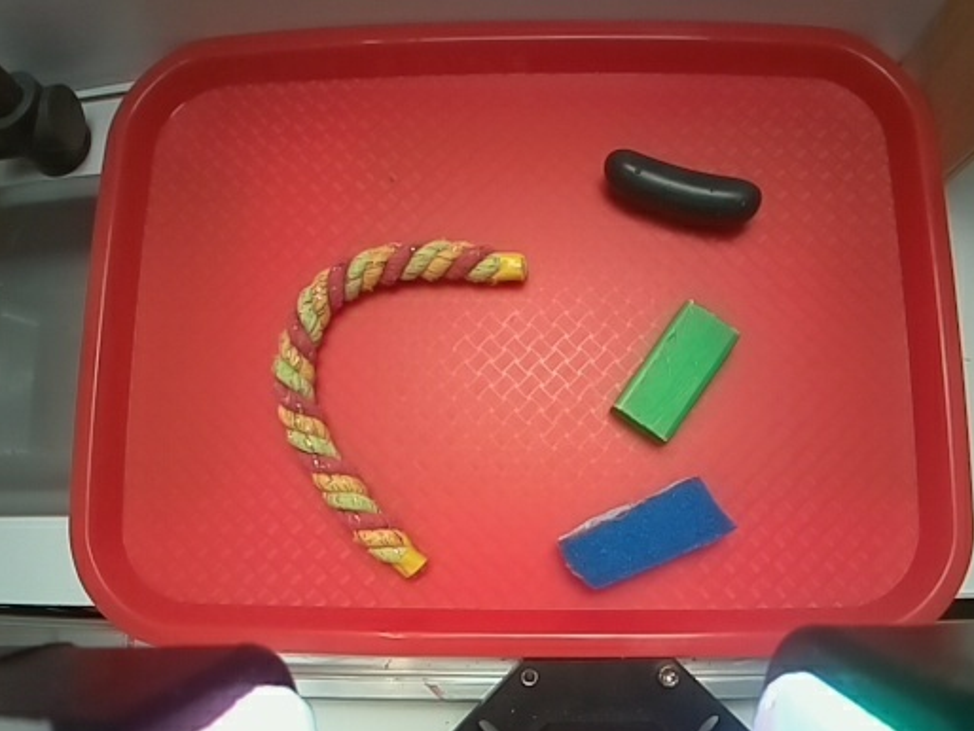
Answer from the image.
the plastic pickle grip opening - 2.1 cm
the light green block grip opening - 3.1 cm
the blue sponge grip opening - 2.9 cm
length estimate for the plastic pickle - 7.4 cm
the light green block tip-to-tip length - 6.1 cm
